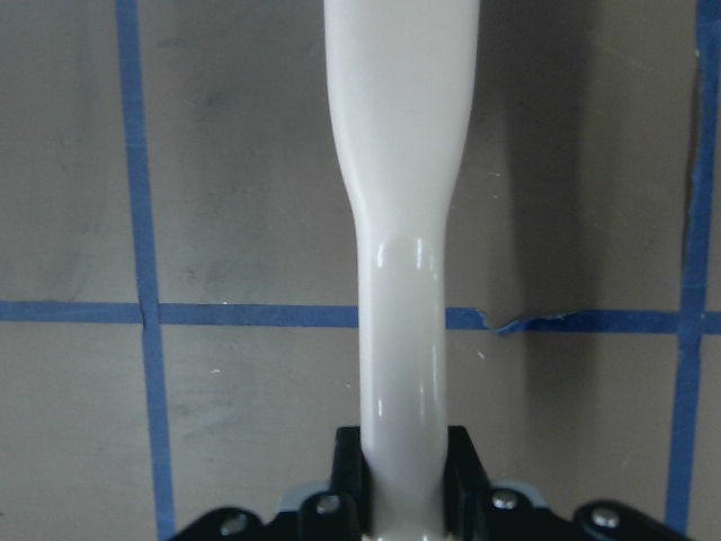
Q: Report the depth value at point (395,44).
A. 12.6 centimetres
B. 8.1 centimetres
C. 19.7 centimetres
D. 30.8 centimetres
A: A
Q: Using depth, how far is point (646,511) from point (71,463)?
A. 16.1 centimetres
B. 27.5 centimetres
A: B
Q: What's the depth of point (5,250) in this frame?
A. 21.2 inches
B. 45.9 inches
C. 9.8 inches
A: C
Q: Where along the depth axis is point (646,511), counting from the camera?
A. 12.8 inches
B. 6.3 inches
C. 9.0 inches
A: C
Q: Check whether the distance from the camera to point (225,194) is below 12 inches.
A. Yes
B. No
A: A
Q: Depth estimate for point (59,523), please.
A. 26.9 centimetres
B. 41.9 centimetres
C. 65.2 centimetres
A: A
